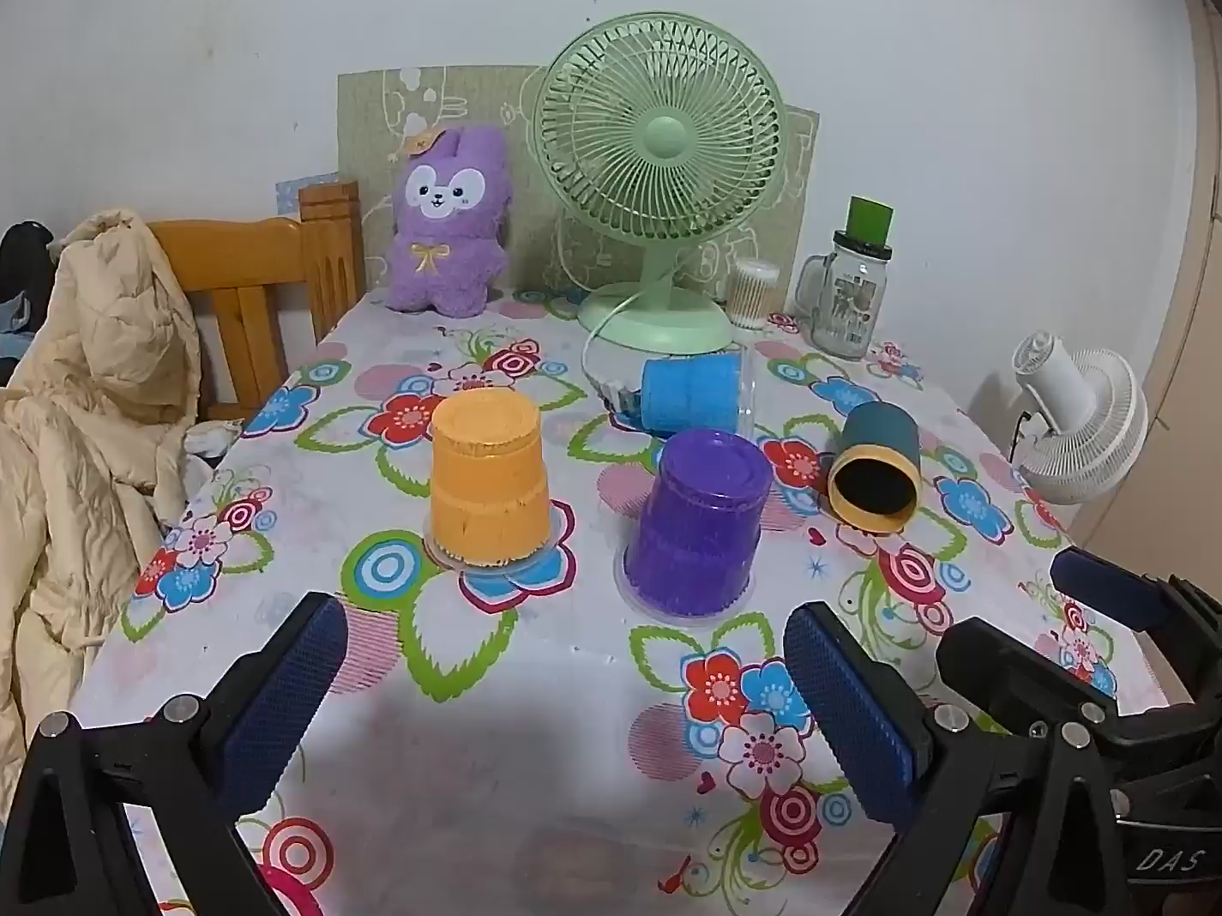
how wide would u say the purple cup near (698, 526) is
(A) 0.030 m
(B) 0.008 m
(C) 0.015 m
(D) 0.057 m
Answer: (D)
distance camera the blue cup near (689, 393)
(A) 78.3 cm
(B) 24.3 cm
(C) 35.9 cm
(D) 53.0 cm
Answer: (C)
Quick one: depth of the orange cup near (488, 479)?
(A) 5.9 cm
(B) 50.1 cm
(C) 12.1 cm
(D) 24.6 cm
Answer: (D)
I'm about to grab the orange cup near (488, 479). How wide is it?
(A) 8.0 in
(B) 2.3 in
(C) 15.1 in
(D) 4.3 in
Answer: (B)
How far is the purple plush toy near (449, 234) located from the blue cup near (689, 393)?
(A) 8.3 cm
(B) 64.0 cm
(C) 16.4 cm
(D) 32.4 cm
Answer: (D)
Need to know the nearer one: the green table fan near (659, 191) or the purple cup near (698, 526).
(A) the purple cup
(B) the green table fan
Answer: (A)
